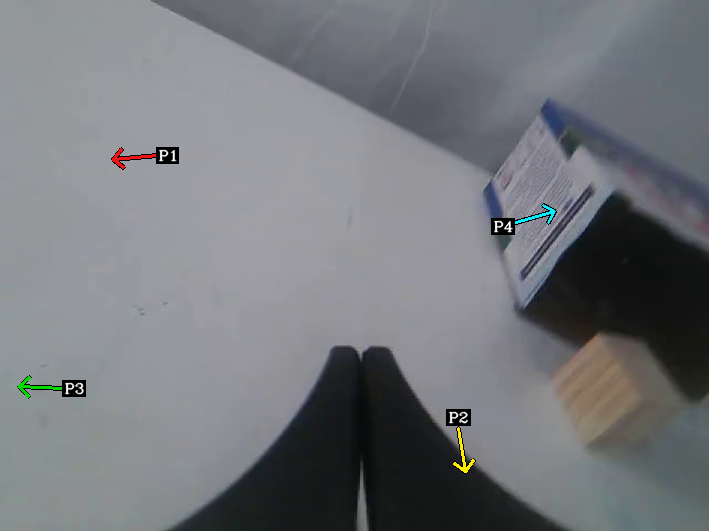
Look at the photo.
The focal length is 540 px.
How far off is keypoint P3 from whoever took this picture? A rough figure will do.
From the look of it, keypoint P3 is 23 centimeters from the camera.
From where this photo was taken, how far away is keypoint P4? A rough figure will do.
Measured from the camera, keypoint P4 is 50 centimeters away.
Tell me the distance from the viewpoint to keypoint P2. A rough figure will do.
Keypoint P2 lies at roughly 7 centimeters from the camera.
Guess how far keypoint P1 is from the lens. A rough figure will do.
The photo places keypoint P1 at a depth of 38 centimeters.
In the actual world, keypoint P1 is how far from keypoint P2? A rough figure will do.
In the real scene, keypoint P1 and keypoint P2 are separated by 37 centimeters, point to point.
